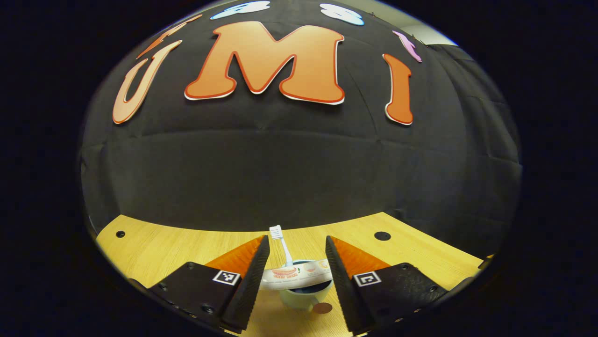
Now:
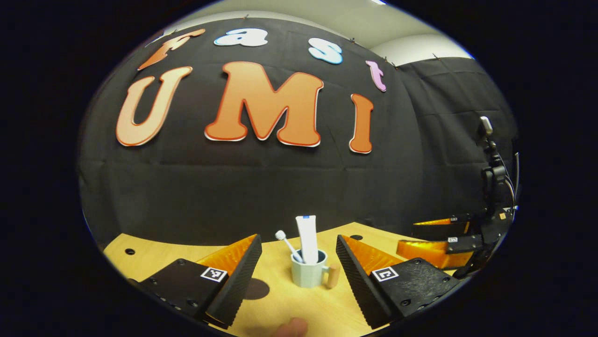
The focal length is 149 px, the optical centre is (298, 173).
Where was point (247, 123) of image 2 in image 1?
[237, 76]
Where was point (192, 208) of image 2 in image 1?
[176, 186]
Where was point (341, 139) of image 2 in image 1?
[374, 101]
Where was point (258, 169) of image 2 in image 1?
[252, 134]
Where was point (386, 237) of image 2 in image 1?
[415, 237]
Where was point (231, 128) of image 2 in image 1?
[215, 83]
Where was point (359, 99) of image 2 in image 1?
[393, 61]
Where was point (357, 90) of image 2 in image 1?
[389, 52]
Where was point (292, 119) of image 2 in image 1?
[302, 69]
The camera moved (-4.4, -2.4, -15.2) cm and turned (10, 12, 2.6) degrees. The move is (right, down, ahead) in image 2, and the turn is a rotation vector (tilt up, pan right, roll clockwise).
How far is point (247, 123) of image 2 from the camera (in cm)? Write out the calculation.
Match in image 1: (237, 76)
Lens distortion: too large to triangulate
Depth by eye ~ 39.9 cm
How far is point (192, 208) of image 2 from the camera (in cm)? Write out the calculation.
Match in image 1: (176, 186)
Lens distortion: too large to triangulate
Depth by eye ~ 36.0 cm
